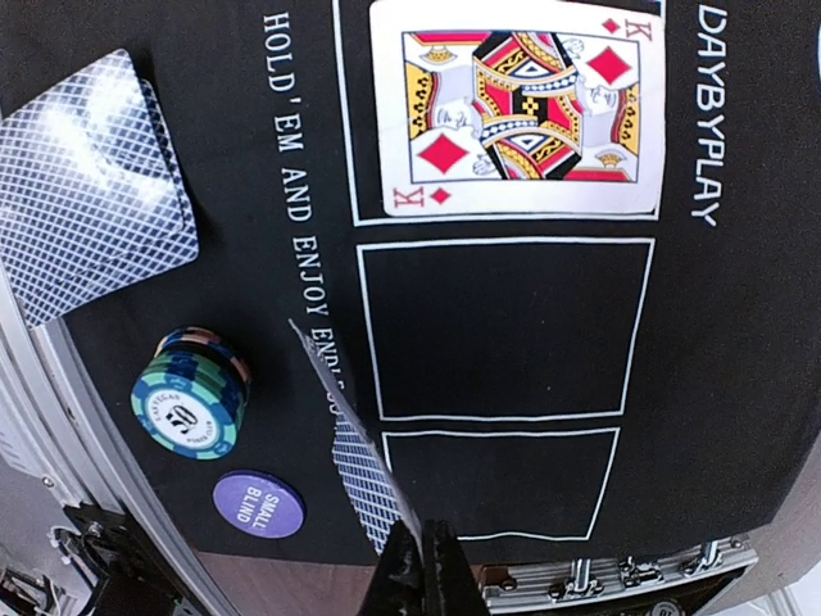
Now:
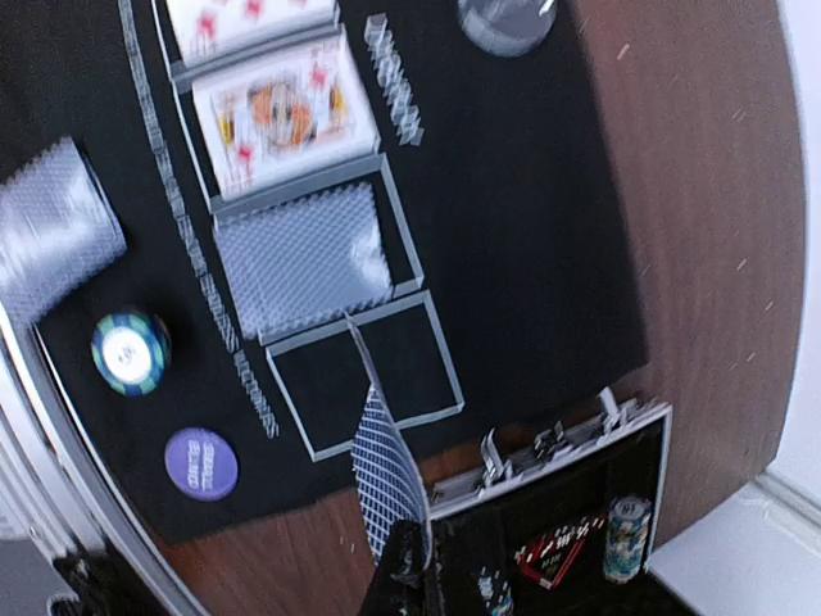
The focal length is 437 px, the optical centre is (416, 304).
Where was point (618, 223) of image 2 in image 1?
out of view
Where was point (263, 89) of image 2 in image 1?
[507, 52]
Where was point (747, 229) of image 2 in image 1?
out of view
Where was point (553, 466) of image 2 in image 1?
[634, 591]
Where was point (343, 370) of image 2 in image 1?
[474, 473]
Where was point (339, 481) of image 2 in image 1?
hidden
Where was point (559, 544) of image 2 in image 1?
out of view
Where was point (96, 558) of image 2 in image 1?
[112, 521]
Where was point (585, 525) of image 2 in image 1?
out of view
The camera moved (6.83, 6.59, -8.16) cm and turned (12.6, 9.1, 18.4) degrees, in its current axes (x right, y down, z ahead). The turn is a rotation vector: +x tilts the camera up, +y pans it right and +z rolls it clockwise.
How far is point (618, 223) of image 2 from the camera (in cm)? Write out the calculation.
In image 1: out of view, so can't triangulate
Estimated depth ≈ 27.7 cm
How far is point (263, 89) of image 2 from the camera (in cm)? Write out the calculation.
In image 1: (507, 52)
Lens distortion: too large to triangulate
Estimated depth ≈ 20.1 cm
